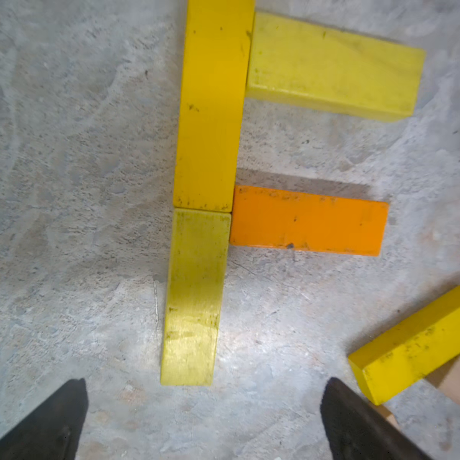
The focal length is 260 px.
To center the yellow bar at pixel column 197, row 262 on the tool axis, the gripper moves 0.1 inches to the left and 0.9 inches up.
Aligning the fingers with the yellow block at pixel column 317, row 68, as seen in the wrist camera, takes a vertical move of 4.0 inches up.
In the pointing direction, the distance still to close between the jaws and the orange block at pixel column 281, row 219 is 2.3 inches.
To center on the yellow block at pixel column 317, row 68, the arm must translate right.
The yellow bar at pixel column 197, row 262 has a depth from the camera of 5.0 inches.
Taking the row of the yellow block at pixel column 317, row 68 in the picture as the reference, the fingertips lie below it.
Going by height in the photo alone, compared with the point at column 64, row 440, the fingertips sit higher.
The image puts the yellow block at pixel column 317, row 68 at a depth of 4.7 inches.
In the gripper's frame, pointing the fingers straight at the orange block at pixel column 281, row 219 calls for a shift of 1.5 inches to the right and 1.5 inches up.
